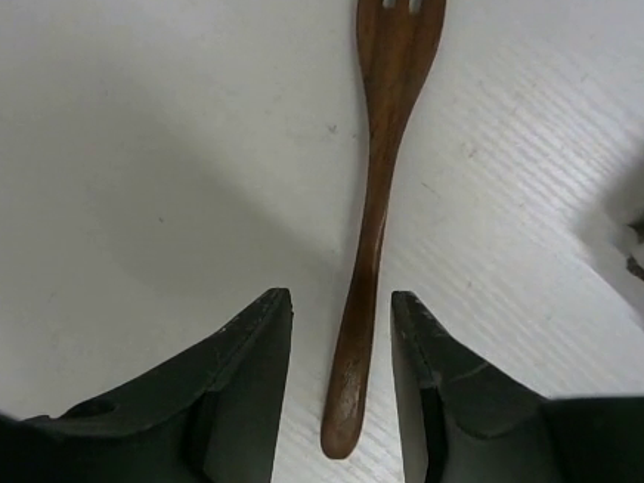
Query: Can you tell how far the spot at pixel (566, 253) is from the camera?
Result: ~16.3 centimeters.
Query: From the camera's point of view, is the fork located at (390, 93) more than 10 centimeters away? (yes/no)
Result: Yes.
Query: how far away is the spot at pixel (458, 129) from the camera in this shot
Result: ~15.8 centimeters.
